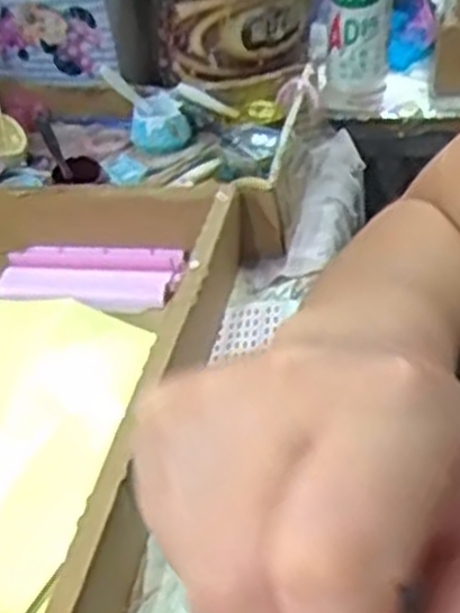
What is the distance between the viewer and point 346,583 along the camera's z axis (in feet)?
0.442

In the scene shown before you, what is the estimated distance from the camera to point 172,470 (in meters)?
0.178

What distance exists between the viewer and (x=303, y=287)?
0.570m

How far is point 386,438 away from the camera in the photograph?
0.150 m

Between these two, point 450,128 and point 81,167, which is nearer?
point 81,167

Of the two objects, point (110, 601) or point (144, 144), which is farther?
point (144, 144)

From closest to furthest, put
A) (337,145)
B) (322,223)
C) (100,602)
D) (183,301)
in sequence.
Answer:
(100,602)
(183,301)
(322,223)
(337,145)

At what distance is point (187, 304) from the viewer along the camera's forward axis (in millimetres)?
466

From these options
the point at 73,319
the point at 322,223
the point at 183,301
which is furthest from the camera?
the point at 322,223

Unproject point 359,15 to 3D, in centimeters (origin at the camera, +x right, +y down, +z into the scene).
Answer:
(10.0, -22.6, 74.2)

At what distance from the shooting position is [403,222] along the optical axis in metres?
0.377

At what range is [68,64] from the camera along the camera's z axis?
29.15 inches

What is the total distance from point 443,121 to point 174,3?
9.13 inches

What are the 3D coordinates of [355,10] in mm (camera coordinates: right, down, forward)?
(97, -228, 740)

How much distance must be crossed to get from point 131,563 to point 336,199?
1.136ft

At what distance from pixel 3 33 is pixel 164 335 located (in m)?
0.403

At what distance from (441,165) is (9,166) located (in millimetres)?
404

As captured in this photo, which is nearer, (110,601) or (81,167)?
(110,601)

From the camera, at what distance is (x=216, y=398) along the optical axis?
0.175 metres

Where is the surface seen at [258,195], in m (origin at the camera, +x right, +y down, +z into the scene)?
(0.017, -0.068, 0.570)

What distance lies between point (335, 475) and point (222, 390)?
0.036 meters

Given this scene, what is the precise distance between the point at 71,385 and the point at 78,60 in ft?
1.163

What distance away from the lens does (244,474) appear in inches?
6.23
